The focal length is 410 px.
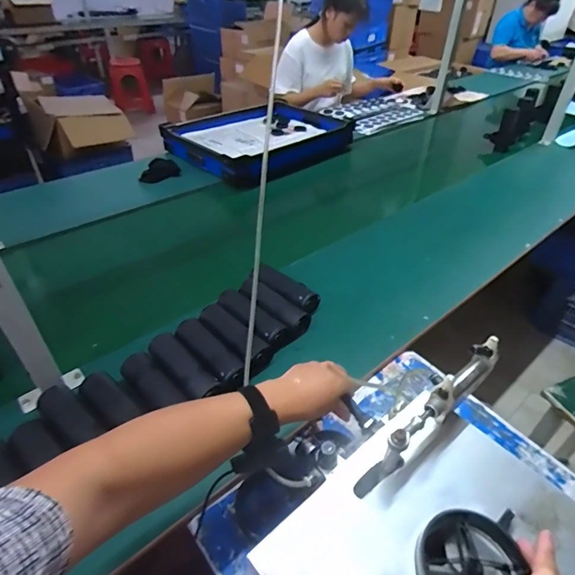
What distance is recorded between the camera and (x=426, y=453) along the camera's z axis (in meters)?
0.480

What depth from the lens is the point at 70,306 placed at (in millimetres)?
1028

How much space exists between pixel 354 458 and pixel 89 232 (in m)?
0.993

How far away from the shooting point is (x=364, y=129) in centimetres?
180.5

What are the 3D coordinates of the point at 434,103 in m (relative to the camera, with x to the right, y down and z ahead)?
(0.733, -0.920, 2.047)

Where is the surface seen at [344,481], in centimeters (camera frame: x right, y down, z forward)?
(6.4, 21.7, 45.8)

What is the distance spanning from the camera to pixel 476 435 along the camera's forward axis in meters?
0.499

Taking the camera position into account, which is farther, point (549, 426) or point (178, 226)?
point (178, 226)

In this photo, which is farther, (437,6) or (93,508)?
(437,6)

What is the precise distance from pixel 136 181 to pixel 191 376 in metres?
0.921

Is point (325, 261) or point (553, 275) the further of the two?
point (553, 275)

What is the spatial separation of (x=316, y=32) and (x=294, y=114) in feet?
1.311

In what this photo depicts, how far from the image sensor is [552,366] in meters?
1.677

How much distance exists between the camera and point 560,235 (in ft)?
5.558

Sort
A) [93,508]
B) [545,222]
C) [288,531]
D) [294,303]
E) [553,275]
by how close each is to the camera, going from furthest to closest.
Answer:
[553,275] → [545,222] → [294,303] → [288,531] → [93,508]

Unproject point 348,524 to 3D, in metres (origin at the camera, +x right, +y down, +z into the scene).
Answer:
(0.063, 0.245, 0.424)

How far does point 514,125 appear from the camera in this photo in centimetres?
162.8

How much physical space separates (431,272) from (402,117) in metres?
1.242

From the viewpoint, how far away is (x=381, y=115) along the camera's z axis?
1940 millimetres

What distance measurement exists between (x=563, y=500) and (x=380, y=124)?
1739mm

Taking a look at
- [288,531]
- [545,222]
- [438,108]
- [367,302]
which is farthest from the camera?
[438,108]

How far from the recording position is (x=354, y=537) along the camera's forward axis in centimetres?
41.5
